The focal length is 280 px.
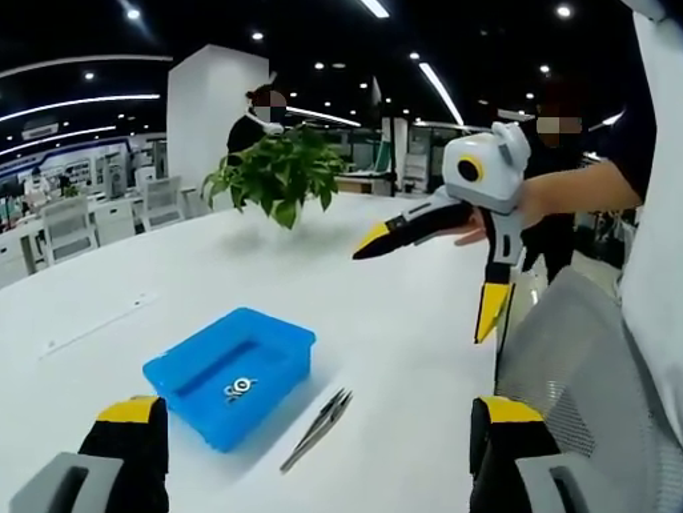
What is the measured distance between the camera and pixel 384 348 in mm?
371

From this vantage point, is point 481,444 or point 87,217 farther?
point 87,217

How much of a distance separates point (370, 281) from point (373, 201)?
1150 millimetres

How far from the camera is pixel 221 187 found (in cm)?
67.4

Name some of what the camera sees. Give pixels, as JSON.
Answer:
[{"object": "grey mesh chair", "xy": [578, 356]}]

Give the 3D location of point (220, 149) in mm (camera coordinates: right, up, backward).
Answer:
(-1385, 1274, -2909)

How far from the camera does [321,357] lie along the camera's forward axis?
346 millimetres

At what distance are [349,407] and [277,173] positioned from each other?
548 mm

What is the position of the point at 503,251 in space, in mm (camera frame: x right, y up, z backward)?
(171, 8, -261)

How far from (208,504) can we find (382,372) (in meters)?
0.247

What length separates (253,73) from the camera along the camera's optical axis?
3017mm

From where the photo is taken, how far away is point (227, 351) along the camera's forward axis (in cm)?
33.0

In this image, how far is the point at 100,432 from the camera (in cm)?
5.3

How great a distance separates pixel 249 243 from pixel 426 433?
2.346 ft

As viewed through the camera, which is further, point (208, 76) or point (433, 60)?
point (433, 60)

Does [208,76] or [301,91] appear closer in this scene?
[208,76]

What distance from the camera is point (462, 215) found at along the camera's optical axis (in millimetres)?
290

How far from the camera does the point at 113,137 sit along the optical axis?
390.8 centimetres
